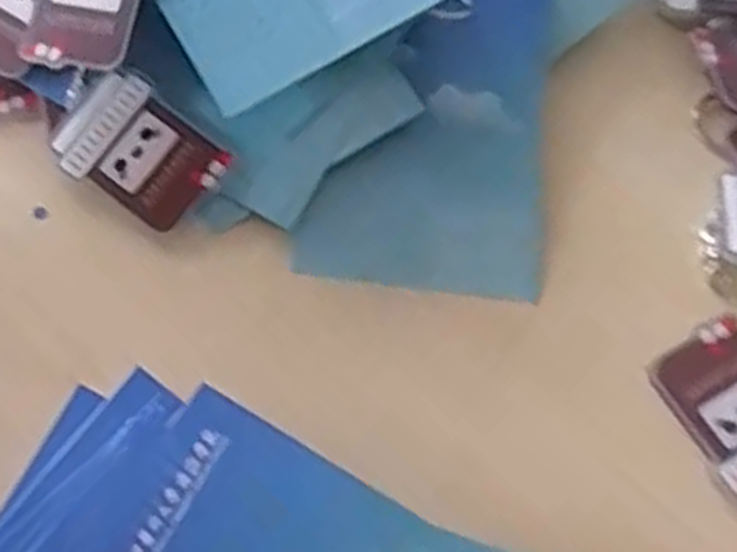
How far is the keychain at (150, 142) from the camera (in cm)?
34.3
